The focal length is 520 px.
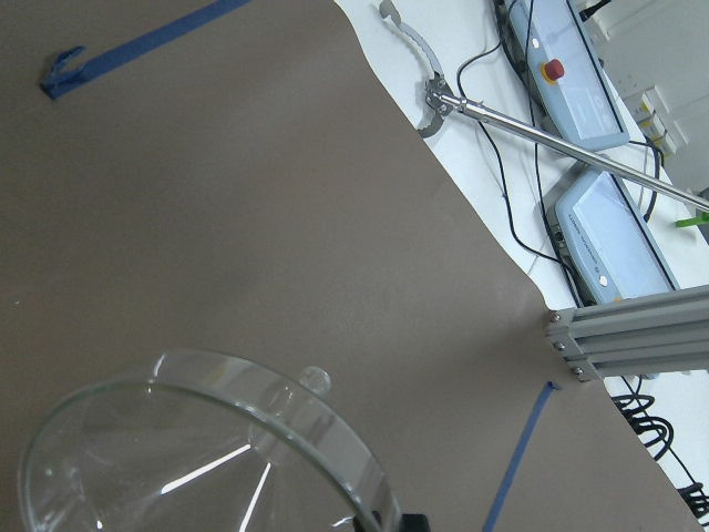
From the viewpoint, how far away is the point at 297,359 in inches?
12.36

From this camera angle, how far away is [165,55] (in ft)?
1.012

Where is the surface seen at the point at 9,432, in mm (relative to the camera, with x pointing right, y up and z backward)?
(-149, -71, -222)

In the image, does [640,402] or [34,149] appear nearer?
[34,149]

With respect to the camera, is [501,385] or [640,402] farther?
[640,402]

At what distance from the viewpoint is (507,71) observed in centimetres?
74.3

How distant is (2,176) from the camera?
0.242m

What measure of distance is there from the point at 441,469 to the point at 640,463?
0.918 ft

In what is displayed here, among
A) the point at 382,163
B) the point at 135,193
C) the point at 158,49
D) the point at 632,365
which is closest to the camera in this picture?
the point at 135,193

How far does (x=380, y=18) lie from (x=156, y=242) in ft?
1.441

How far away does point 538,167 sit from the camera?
728mm

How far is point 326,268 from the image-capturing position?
0.343m

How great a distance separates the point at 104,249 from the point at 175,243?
0.120 feet

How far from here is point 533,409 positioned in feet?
1.432

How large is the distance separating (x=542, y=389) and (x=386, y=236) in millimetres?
203

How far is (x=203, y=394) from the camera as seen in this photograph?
200 mm

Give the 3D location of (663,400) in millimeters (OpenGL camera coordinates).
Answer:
(461, -197, -768)

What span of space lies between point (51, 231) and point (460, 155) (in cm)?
48.0

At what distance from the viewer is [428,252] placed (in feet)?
1.329

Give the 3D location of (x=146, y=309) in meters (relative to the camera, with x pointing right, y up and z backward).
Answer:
(-0.108, -0.021, -0.268)

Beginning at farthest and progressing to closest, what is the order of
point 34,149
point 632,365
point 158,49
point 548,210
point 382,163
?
1. point 548,210
2. point 632,365
3. point 382,163
4. point 158,49
5. point 34,149

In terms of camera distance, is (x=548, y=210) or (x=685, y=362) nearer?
(x=685, y=362)

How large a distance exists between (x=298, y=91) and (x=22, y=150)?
18.0cm
